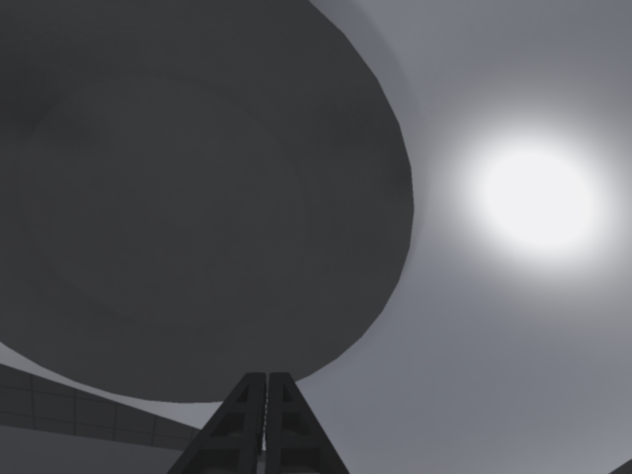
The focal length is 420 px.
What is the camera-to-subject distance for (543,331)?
0.793 ft

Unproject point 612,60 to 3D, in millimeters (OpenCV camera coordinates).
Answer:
(120, -71, 170)

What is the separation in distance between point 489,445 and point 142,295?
253 millimetres

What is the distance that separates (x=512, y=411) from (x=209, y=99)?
10.41 inches

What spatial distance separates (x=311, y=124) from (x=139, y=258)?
0.352 feet

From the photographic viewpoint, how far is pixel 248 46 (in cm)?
15.3

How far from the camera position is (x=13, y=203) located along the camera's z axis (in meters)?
0.188

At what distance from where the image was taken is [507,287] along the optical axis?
226 millimetres

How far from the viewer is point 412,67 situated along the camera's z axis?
169mm

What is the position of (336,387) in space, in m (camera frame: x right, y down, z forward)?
(0.013, 0.093, 0.261)

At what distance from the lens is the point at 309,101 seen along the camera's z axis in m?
0.164

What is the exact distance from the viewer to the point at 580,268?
0.723ft

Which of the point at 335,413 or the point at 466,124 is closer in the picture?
the point at 466,124

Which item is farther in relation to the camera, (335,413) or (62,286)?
(335,413)

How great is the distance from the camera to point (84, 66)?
0.524 feet

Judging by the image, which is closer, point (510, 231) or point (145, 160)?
point (145, 160)

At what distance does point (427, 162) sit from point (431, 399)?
0.526 ft
